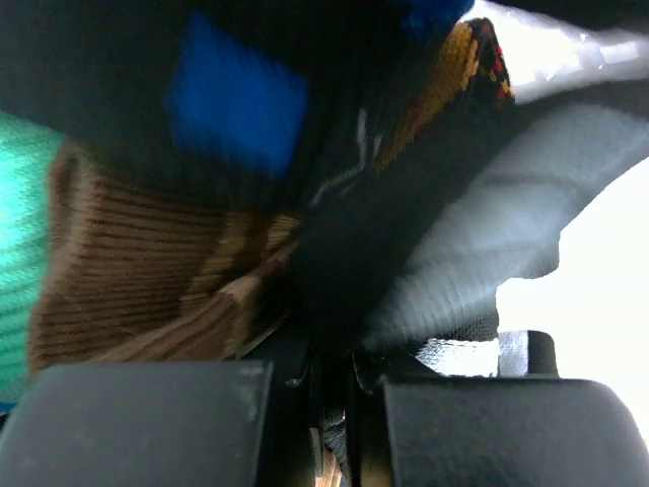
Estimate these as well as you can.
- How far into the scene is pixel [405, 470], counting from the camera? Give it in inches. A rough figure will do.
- approx. 1 inch
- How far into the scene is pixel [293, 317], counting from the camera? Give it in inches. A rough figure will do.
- approx. 4 inches
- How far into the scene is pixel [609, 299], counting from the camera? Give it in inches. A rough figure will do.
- approx. 10 inches
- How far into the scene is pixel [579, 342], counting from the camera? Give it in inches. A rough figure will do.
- approx. 10 inches
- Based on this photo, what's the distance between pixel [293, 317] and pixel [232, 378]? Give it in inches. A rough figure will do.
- approx. 3 inches
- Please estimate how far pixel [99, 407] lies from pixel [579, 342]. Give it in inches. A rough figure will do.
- approx. 11 inches
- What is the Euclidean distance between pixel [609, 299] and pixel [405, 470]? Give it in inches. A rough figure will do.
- approx. 11 inches
